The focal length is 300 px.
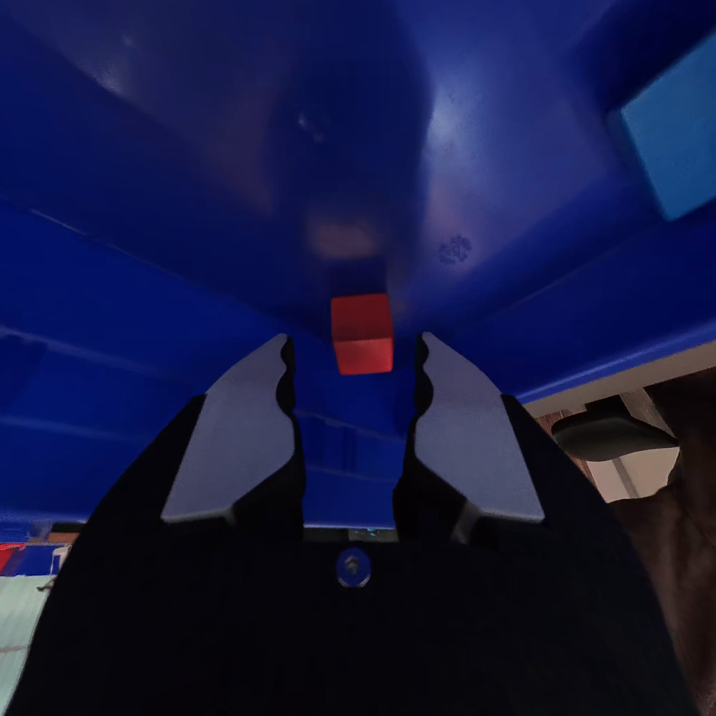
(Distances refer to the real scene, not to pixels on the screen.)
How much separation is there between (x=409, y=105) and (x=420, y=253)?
2.18 inches

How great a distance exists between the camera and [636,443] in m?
0.347

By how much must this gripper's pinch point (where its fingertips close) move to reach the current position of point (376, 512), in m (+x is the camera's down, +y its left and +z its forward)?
(0.097, -0.012, 0.026)

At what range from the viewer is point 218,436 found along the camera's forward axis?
7.7 cm

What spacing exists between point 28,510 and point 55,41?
0.418 feet

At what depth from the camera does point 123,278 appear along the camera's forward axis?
12.6 cm

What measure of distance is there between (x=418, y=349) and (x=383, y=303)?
38 mm

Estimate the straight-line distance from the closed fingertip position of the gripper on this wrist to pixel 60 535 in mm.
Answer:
1552

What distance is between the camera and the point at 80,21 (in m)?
0.076

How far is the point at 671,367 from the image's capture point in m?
0.232

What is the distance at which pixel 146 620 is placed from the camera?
4.3 centimetres

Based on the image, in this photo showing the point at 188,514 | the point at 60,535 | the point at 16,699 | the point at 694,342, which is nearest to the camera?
the point at 16,699

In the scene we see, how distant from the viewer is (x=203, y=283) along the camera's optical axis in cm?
14.7

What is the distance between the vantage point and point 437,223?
12.4 cm

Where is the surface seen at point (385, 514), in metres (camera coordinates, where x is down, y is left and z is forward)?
(0.090, -0.016, 0.174)

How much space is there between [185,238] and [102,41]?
58 mm

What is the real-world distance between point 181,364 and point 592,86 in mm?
171

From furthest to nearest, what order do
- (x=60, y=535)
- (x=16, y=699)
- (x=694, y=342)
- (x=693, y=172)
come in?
(x=60, y=535) → (x=694, y=342) → (x=693, y=172) → (x=16, y=699)

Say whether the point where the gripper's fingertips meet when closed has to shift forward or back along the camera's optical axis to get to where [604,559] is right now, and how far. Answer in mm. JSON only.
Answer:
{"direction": "back", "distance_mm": 90}

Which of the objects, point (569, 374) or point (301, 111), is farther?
point (569, 374)

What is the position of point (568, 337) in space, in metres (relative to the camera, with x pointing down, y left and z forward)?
(-0.010, -0.099, 0.141)

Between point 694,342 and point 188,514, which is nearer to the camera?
point 188,514

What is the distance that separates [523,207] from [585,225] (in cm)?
3.1

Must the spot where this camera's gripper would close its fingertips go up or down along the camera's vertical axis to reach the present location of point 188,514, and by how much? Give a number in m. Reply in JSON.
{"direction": "down", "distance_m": 0.041}

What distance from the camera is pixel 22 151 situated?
0.323ft

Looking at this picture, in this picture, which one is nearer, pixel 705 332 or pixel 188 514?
pixel 188 514

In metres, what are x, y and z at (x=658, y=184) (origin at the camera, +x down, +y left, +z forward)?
(-0.054, -0.093, 0.094)
